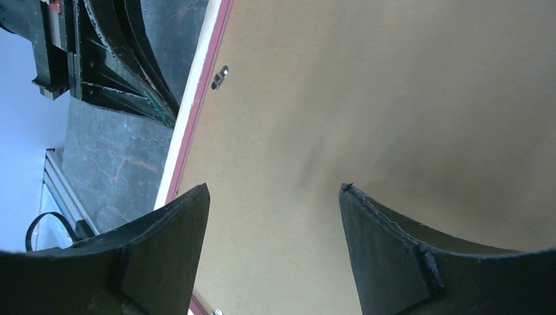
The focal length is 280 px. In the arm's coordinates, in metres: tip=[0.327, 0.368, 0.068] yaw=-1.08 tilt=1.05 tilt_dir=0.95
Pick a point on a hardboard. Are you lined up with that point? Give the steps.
Hardboard: pixel (387, 95)
Going straight down, the gripper lands at: (319, 184)
Offset right in the image ≈ 0.045 m
Offset up in the image ≈ 0.053 m
Image right, in the arm's axes = (cos(yaw), sin(yaw)) = (cos(-1.08), sin(-1.08)) = (0.471, -0.882)
Image up, in the arm's axes = (-sin(yaw), cos(yaw)) = (0.882, 0.471)
Move = offset right * image right + offset up * image up = 0.045 * (0.471, -0.882) + 0.053 * (0.882, 0.471) = (0.068, -0.015) m
New position = tip + move = (0.327, 0.368) + (0.068, -0.015) = (0.395, 0.353) m
Distance to move = sqrt(0.068^2 + (-0.015)^2) = 0.070 m
Lined up (within 0.02 m)? 0.070 >= 0.02, so no
